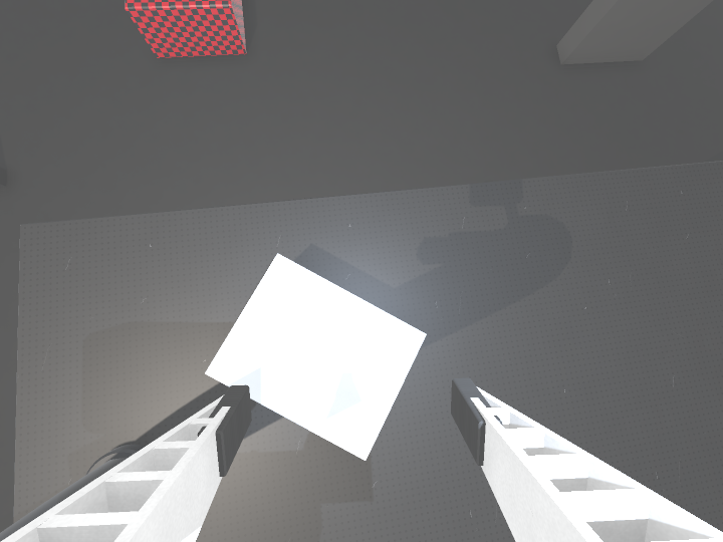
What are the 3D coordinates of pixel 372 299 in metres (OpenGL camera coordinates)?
(0.016, -0.043, -0.502)

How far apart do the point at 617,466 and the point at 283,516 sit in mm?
490

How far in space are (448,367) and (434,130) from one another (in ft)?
4.10

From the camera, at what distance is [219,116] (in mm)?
1385

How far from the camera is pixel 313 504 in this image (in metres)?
0.45

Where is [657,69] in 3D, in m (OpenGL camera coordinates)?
(1.457, 0.992, -1.631)

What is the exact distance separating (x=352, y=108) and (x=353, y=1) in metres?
0.55

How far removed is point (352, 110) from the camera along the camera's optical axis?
4.743 feet

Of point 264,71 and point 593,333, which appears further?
point 264,71

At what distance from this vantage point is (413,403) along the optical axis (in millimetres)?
483

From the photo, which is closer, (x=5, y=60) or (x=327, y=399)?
(x=327, y=399)

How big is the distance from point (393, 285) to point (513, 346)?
0.684 feet

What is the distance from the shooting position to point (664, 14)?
136.4 cm

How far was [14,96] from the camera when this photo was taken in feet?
4.33

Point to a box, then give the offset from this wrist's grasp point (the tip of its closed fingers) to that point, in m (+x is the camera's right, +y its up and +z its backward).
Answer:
[318,355], offset (-0.047, -0.052, -0.267)

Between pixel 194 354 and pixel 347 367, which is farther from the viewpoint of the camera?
pixel 194 354

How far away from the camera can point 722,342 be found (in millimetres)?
543

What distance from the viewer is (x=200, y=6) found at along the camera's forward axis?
120.8cm
